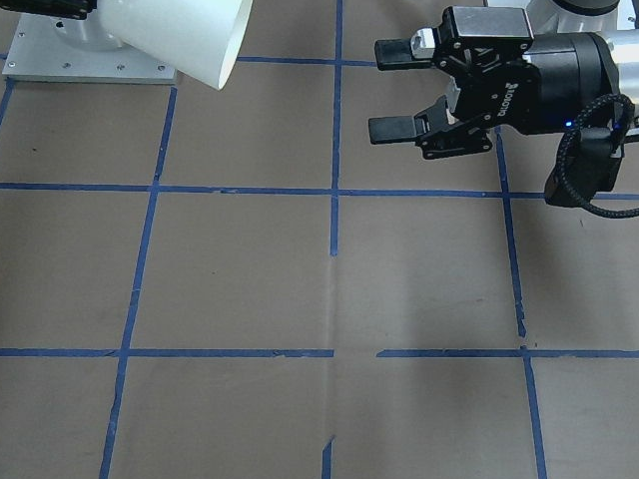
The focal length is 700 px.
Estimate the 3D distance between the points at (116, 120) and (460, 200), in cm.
51.6
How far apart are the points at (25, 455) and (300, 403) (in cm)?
30.7
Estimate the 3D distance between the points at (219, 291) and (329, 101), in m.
0.341
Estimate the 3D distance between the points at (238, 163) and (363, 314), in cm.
29.6
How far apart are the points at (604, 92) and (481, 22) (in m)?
0.115
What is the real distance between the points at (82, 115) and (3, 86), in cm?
13.8
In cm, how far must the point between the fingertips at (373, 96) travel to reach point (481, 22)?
10.0
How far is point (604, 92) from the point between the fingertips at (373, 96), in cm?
17.1
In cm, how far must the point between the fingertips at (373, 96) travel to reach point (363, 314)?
40.4
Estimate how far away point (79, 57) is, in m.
1.050
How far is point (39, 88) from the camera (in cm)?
104.0
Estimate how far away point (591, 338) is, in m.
0.879
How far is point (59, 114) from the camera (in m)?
1.021
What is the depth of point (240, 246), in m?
0.921
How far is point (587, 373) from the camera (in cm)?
85.6
